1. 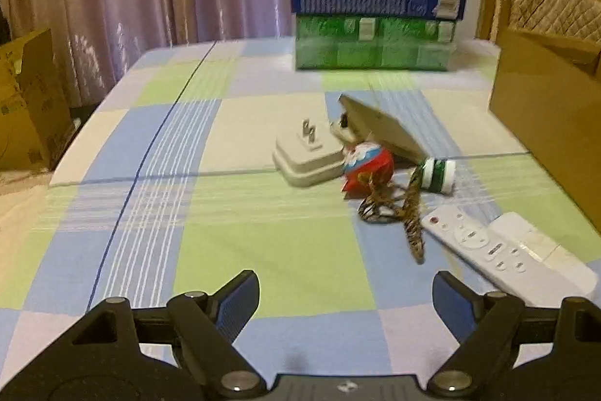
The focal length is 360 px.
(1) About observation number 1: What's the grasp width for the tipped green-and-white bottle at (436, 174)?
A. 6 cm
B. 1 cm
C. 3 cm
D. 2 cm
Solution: C
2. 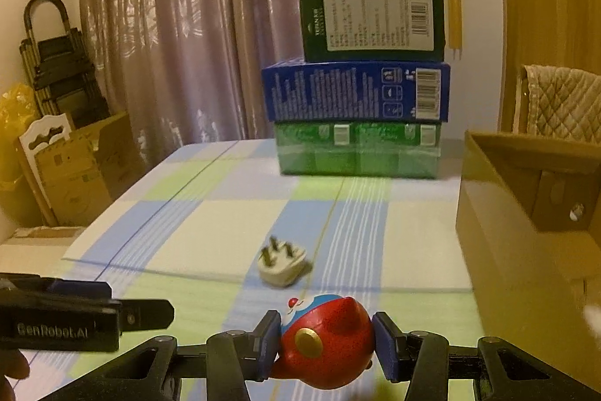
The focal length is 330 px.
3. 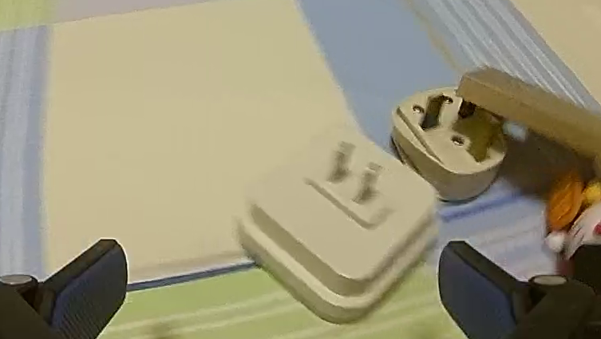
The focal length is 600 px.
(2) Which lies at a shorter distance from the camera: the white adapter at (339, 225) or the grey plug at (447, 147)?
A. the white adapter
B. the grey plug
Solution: A
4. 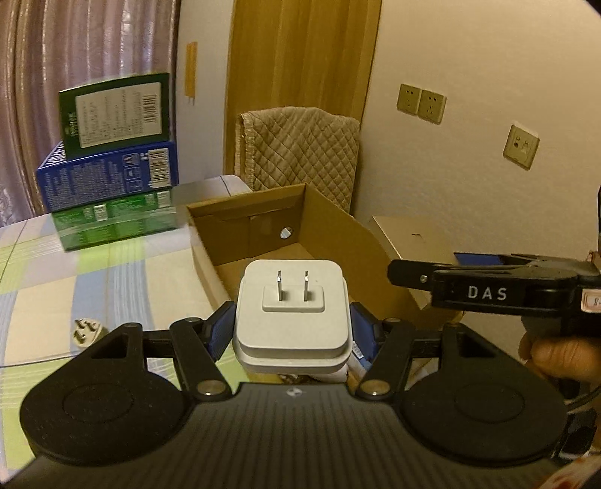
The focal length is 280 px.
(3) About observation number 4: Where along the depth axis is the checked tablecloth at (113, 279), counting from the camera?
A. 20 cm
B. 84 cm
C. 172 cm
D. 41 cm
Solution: D
